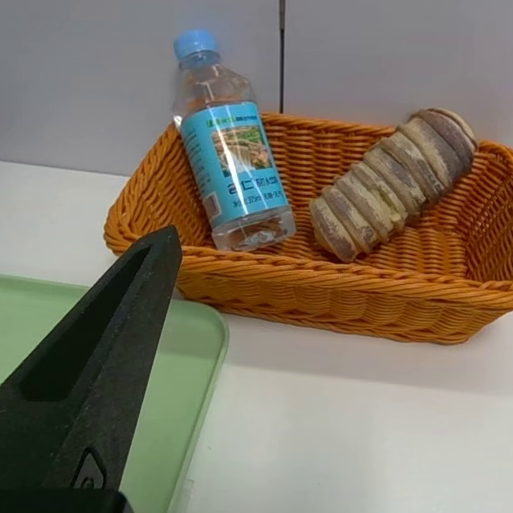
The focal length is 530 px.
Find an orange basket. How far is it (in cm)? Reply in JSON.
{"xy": [413, 294], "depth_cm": 31.4}
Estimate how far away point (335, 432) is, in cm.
33.6
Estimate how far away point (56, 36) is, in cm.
43.5
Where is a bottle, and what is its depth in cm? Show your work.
Pixel: (219, 124)
Endpoints: (186, 151), (262, 126)
Apparent span = √((262 - 186)² + (151 - 126)²) = 80 px
Actual span ≈ 6.0 cm
Depth = focal length · actual span / apparent span = 530 · 6.0 / 80 = 39.8 cm
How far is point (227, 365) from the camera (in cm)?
36.8
